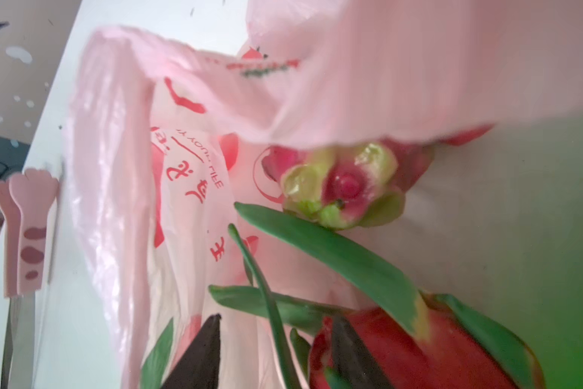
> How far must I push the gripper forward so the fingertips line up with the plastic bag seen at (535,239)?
5.8 centimetres along the approach axis.
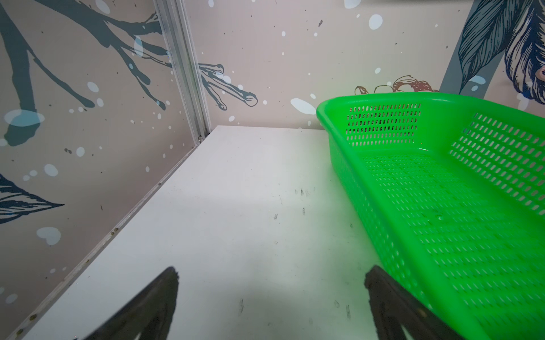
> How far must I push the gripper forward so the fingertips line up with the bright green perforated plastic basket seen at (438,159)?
25.2 centimetres along the approach axis.
